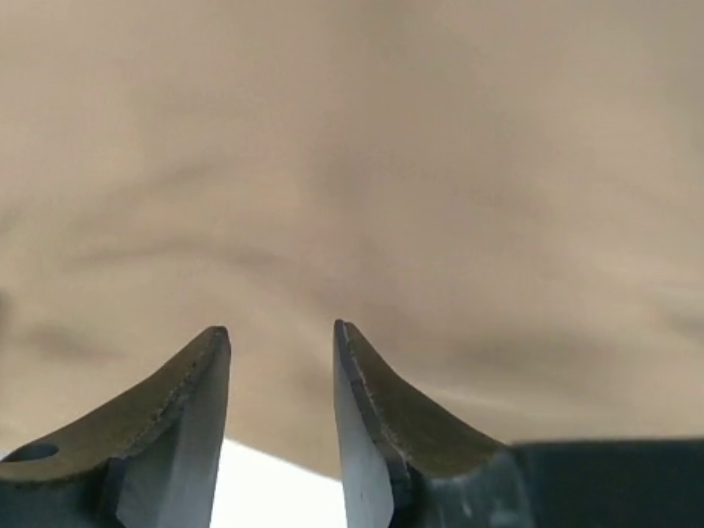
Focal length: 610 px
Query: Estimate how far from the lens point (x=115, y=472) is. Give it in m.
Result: 0.062 m.
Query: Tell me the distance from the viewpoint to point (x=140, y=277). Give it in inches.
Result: 9.1 in.
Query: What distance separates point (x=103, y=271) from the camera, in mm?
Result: 234 mm.
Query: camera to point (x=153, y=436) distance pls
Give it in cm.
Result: 7.8 cm.
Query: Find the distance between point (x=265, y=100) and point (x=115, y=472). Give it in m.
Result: 0.162 m.
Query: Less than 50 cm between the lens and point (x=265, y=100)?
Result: Yep.
